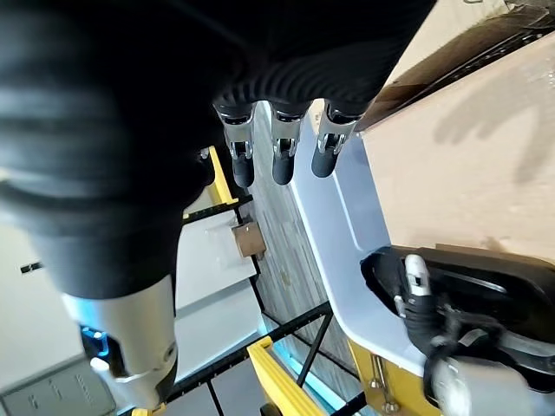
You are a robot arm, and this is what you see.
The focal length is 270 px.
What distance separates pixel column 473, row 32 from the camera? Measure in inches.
Around 6.8 in.

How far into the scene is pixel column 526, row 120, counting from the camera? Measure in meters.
0.182 m from the camera.

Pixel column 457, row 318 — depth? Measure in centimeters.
21.7 cm from the camera.

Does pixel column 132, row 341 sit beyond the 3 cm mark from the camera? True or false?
true

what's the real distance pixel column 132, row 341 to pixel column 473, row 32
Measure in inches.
Approximately 9.8 in.

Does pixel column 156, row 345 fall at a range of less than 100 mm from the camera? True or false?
true

